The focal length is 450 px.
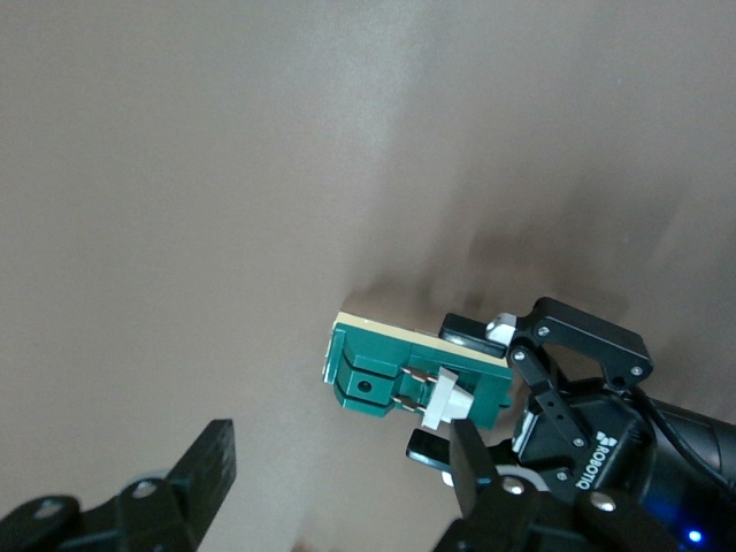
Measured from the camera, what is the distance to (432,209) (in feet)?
0.900

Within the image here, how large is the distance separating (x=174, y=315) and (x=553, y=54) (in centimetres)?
29.7

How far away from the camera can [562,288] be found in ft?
0.919

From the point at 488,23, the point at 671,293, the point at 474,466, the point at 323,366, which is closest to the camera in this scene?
the point at 474,466

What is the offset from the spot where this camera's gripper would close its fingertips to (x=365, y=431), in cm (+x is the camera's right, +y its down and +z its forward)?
(0.6, 5.8, 17.6)

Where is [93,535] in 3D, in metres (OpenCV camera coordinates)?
(-0.063, 0.059, 0.101)

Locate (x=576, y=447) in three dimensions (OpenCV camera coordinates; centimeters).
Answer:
(9.9, 8.2, 21.4)

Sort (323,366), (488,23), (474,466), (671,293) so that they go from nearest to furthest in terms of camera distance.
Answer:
(474,466) < (488,23) < (671,293) < (323,366)

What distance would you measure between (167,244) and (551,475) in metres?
0.275

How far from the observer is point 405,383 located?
0.933 feet

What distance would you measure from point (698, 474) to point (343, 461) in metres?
0.238

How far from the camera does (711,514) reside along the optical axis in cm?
19.0

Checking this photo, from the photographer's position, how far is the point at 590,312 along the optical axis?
0.283 metres

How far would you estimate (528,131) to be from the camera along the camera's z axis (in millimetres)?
252

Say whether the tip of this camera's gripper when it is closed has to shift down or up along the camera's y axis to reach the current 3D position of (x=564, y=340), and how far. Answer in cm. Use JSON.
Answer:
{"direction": "up", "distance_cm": 3.0}

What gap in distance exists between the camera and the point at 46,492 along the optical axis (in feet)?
1.345

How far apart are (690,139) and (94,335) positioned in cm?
42.0

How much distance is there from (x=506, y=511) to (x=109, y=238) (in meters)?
0.312

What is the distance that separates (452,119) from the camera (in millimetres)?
255

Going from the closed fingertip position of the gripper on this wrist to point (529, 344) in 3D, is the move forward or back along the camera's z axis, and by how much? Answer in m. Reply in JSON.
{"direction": "forward", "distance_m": 0.056}

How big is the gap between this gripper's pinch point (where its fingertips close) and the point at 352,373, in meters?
0.104

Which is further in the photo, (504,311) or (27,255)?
(27,255)

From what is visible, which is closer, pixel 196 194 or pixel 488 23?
pixel 488 23

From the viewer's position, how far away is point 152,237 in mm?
306

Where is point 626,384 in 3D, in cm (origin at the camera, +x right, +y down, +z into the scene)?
(12.0, 5.0, 20.8)

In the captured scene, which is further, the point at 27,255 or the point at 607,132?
the point at 27,255

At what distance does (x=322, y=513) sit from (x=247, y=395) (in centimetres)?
12.7
